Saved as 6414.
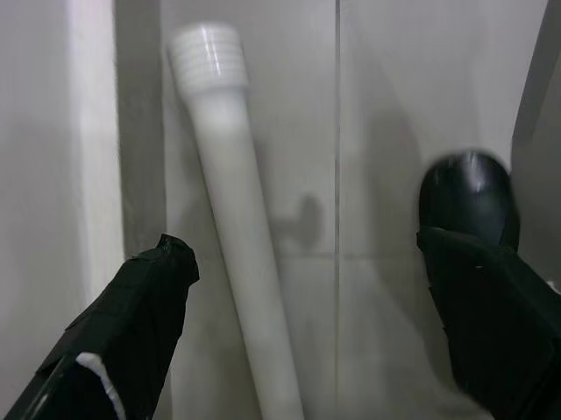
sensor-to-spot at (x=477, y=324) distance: 7.5 cm
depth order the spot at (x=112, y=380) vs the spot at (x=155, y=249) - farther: the spot at (x=155, y=249)
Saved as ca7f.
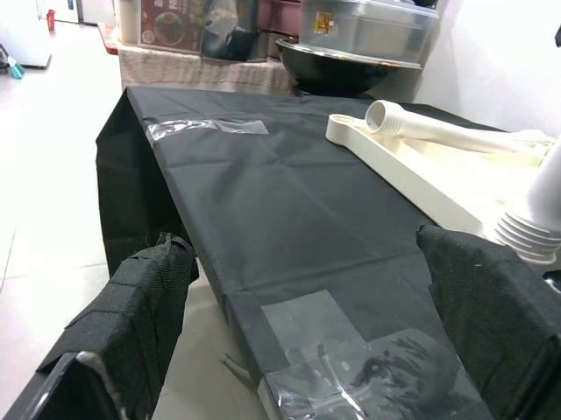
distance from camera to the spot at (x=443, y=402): 19.1 cm
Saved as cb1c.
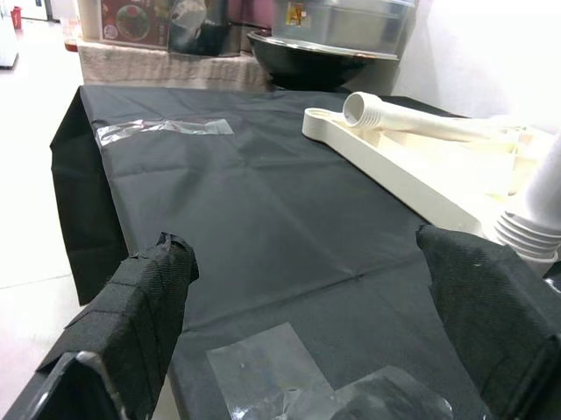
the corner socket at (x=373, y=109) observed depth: 46.9 cm
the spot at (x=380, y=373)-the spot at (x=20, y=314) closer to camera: the spot at (x=380, y=373)
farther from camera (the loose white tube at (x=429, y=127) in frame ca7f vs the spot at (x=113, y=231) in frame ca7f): the spot at (x=113, y=231) in frame ca7f
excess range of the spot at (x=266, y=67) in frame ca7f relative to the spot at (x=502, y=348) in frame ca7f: 109.3 cm
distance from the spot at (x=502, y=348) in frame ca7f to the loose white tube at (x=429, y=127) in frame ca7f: 51.3 cm
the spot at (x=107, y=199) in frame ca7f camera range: 74.1 cm
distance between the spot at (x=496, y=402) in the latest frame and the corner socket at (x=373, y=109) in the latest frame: 43.7 cm
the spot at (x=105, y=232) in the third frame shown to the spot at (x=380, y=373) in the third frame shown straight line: 70.6 cm
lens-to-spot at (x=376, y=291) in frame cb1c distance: 25.1 cm
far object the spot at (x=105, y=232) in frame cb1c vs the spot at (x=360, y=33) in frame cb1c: the spot at (x=360, y=33) in frame cb1c
